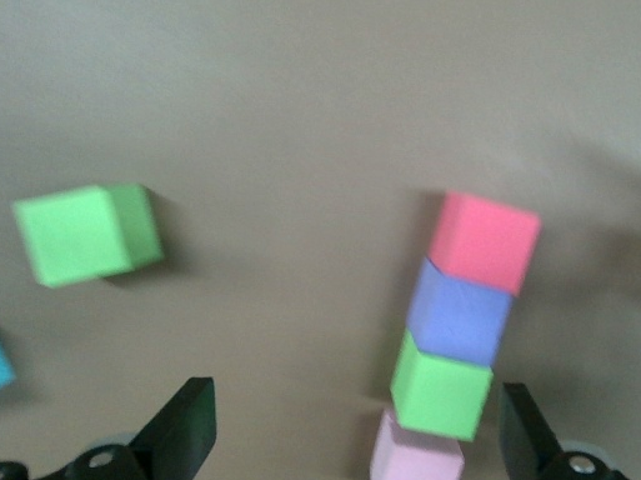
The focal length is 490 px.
Prompt: whats the distance to the pink block located at (x=415, y=475) from the gripper fingers
Reply in plain English.
Response: Something like 0.24 metres.

